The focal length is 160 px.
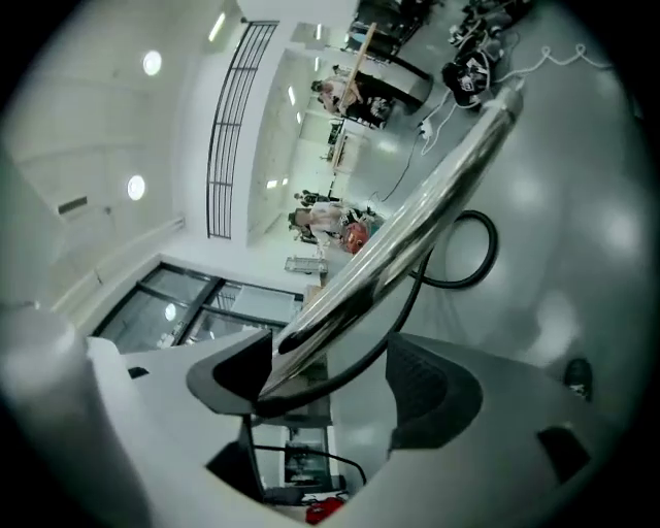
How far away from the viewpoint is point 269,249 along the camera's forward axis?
15.067 feet

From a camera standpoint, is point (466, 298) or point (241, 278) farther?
point (241, 278)

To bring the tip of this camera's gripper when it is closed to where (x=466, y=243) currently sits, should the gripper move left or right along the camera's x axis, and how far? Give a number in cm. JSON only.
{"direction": "right", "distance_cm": 74.3}

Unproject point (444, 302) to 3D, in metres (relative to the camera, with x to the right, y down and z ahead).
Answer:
(0.662, 0.245, 0.722)

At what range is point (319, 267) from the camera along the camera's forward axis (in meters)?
4.14

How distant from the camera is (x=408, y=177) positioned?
1.23 metres

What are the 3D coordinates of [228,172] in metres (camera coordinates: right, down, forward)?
(-2.499, -2.213, 3.355)

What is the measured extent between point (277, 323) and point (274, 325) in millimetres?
80

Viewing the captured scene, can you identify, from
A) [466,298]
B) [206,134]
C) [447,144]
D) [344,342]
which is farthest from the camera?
[206,134]

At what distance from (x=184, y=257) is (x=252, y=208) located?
2206mm

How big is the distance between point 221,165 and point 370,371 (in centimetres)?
504.6

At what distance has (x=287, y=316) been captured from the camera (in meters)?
3.21

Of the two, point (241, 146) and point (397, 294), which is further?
point (241, 146)

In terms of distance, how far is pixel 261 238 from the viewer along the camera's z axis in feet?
16.27

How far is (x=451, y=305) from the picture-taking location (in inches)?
26.70

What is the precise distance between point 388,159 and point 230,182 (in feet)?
12.47

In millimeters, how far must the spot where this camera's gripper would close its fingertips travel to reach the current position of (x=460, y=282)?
869

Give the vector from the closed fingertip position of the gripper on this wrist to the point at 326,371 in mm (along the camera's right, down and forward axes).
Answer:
(25, 1849, 2170)

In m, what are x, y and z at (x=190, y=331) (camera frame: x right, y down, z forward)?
(-2.341, 1.272, 2.054)

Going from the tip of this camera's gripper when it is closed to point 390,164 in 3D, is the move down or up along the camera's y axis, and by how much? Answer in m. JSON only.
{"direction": "up", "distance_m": 1.175}

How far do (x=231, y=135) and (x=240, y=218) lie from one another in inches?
84.99

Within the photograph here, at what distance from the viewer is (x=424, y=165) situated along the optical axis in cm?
103.0

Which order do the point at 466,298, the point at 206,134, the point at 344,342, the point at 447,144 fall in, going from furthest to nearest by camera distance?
the point at 206,134 → the point at 344,342 → the point at 447,144 → the point at 466,298

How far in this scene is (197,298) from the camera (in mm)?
2627

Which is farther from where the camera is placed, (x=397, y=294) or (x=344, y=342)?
(x=344, y=342)

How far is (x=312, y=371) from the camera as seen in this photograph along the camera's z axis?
2.23m

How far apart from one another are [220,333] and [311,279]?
2362 mm
